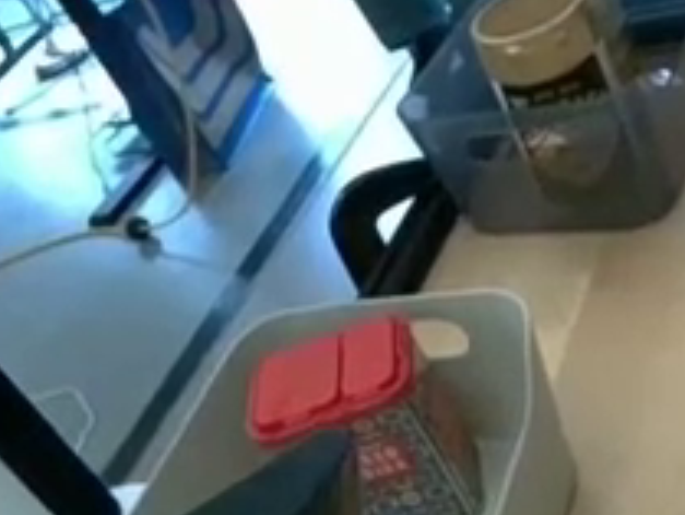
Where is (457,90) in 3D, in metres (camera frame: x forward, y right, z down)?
(0.556, 0.062, -0.087)

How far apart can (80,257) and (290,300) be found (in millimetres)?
869

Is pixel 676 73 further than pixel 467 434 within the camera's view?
Yes

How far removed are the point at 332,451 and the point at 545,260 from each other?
1.494 feet

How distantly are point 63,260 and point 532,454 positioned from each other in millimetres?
2707

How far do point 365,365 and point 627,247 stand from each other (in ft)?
0.615

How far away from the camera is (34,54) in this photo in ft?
13.492

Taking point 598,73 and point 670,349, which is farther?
point 598,73

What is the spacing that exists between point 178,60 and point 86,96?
974 mm

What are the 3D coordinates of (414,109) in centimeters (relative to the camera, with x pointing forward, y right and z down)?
(55.8, 3.9, -7.7)

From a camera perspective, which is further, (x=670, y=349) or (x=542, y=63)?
(x=542, y=63)

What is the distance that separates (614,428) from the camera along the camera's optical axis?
1.413 ft

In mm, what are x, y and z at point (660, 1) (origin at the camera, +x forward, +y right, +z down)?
(594, 182, -146)

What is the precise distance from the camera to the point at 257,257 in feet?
8.219

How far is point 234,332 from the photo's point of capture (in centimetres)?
228.4

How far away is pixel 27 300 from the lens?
2.868m

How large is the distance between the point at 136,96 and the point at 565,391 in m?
2.673

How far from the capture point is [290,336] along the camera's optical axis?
0.451 meters

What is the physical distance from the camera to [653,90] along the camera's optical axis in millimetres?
500

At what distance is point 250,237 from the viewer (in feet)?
8.494

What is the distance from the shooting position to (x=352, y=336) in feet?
1.362
